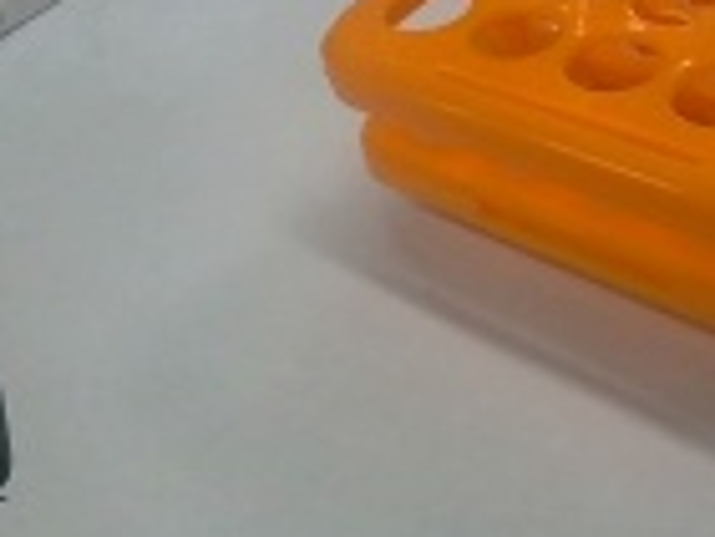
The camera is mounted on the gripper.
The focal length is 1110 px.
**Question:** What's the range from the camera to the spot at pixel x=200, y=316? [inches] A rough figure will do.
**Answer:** About 10 inches.

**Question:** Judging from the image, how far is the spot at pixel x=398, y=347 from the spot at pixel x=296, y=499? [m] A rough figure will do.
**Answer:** Estimated: 0.04 metres.

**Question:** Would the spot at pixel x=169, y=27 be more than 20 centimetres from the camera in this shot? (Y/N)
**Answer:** Y

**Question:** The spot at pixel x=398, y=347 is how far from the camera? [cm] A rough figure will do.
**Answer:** About 22 centimetres from the camera.

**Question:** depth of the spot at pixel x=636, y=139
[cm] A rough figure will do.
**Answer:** I'd estimate 18 centimetres.

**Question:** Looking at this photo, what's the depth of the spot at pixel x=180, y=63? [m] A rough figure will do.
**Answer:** Approximately 0.32 metres.

